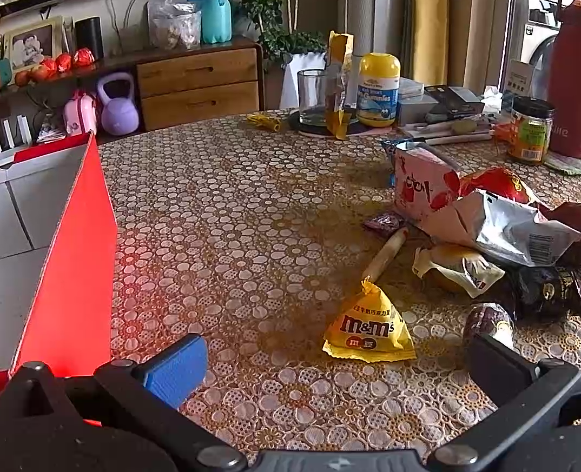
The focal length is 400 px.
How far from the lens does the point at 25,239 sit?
355 millimetres

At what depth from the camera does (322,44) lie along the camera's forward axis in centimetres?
161.3

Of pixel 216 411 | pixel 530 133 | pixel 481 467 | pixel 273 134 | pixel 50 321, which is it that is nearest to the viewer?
pixel 481 467

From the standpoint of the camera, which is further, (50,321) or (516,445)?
(50,321)

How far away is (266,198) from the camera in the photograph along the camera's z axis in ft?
1.398

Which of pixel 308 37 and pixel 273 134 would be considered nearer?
pixel 273 134

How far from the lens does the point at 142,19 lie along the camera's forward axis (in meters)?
1.614

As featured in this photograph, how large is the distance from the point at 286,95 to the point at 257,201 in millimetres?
1364

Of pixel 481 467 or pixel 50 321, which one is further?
pixel 50 321

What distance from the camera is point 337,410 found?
21.7cm

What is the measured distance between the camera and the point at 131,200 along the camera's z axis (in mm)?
441

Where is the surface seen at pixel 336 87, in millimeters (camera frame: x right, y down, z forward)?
(60, -205, 532)

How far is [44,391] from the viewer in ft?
0.249

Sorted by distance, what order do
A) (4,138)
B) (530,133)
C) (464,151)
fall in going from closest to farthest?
(530,133), (464,151), (4,138)

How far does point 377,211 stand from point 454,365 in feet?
0.634

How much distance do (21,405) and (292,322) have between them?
8.54 inches

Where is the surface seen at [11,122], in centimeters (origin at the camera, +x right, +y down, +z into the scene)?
(-130.4, -51.5, 149.4)

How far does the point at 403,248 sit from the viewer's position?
34.1 cm

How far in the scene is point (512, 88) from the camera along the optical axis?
0.577 metres

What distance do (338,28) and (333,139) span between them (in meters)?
1.364

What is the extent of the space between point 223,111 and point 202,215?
4.385ft

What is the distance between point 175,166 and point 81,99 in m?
1.288

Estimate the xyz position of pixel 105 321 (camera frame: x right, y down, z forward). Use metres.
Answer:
(-0.134, 0.060, 0.265)
